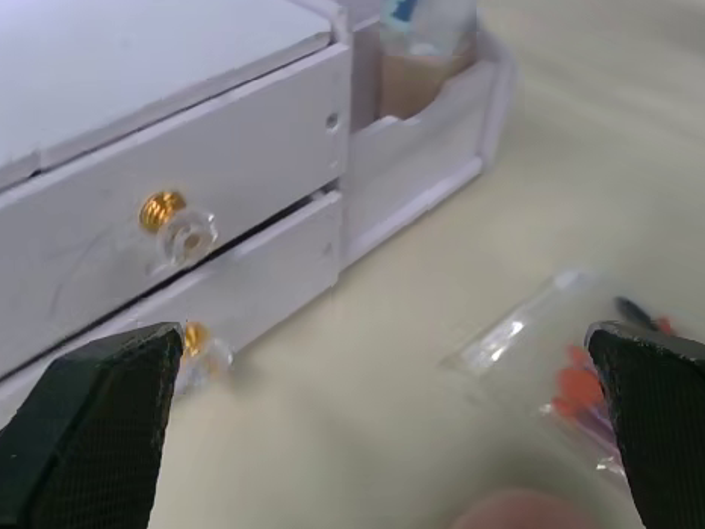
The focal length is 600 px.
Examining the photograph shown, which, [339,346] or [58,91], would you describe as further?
[339,346]

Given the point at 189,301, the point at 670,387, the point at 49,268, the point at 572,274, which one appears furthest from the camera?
the point at 572,274

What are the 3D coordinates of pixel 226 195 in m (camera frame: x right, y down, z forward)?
(-0.041, -0.022, 0.191)

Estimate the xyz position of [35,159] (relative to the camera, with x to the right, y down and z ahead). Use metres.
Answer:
(-0.078, -0.026, 0.145)

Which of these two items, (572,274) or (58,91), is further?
(572,274)

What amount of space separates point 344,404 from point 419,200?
115 mm

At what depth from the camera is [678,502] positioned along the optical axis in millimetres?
76

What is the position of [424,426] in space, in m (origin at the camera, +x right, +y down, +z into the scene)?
(0.027, 0.063, 0.230)

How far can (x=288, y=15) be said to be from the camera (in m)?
0.200

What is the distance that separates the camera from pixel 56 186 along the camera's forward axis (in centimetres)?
14.7

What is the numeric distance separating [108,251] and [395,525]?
0.432ft

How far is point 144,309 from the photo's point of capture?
7.41 inches

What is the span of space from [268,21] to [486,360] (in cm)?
15.5

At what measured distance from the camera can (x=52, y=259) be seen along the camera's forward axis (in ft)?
0.511

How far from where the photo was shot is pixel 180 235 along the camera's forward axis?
183mm

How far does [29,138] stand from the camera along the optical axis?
0.148 meters

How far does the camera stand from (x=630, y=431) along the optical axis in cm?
8.9

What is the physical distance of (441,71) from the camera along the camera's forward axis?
288 millimetres

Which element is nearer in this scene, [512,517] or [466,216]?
[512,517]

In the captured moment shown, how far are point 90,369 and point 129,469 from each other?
0.045ft

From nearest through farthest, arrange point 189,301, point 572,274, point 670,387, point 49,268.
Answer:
point 670,387, point 49,268, point 189,301, point 572,274

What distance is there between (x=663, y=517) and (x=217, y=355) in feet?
0.539

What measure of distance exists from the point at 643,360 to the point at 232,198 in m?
0.139
